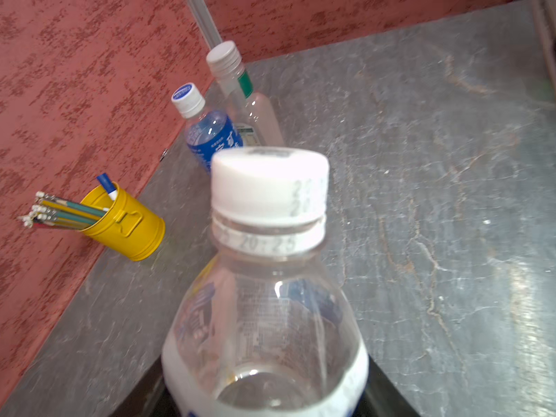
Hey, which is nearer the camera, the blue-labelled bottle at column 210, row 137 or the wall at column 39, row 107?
The blue-labelled bottle
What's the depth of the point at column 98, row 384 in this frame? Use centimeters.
32.9 cm
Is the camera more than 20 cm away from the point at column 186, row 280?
Yes
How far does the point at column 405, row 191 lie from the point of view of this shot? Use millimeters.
336 mm
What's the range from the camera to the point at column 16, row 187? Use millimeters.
375 mm
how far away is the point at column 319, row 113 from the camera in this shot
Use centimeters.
47.9 cm
